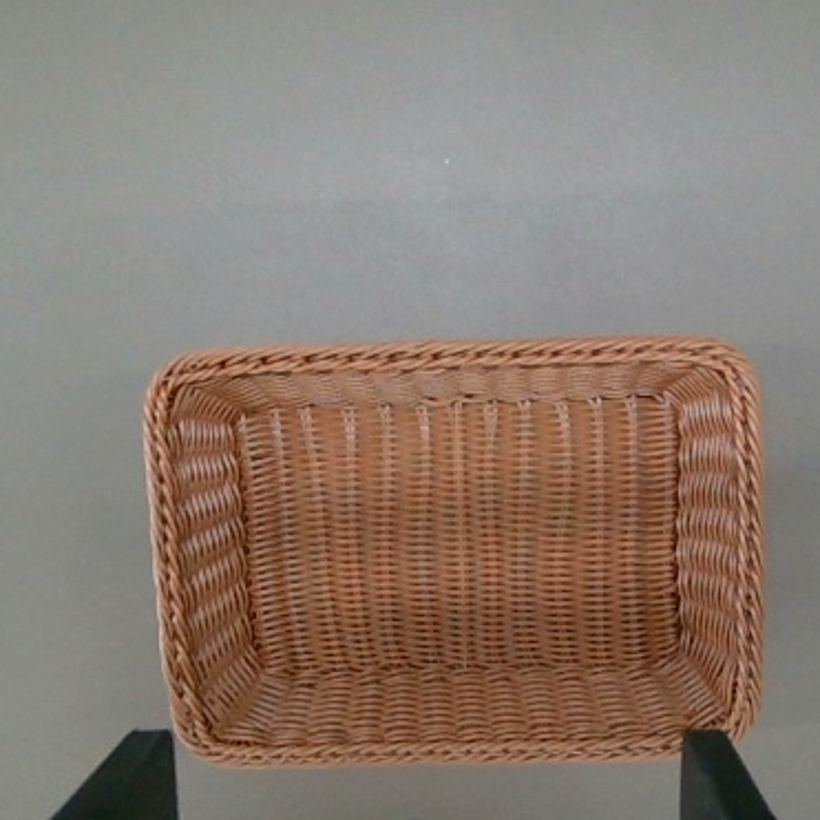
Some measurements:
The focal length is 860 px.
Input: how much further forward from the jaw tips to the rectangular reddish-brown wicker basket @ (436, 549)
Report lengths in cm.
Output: 37.4cm
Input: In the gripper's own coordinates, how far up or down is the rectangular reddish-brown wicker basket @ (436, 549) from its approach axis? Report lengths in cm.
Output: 4.9cm down
